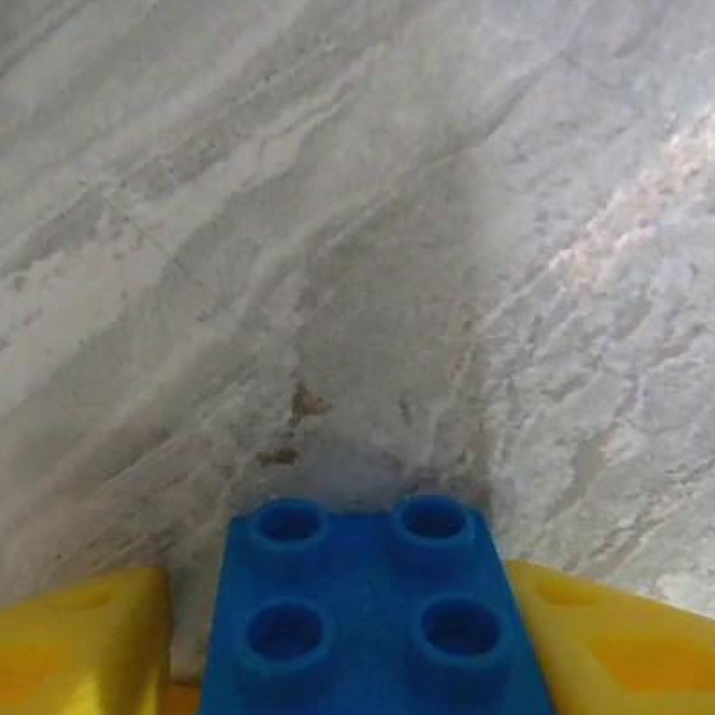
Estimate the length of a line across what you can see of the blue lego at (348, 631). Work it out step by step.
Real size: about 3.2 cm
Edges: (212, 631), (528, 631)
Apparent size = 528 - 212 = 316 px
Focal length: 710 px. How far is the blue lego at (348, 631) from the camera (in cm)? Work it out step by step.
Distance from the camera = focal length * real size / apparent size = 710 * 3.2 / 316 = 7.2 cm
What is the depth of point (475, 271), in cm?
7.6
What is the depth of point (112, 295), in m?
0.08
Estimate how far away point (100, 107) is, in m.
0.07
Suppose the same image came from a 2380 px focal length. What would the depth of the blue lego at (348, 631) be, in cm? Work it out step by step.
Distance from the camera = focal length * real size / apparent size = 2380 * 3.2 / 316 = 24.1 cm
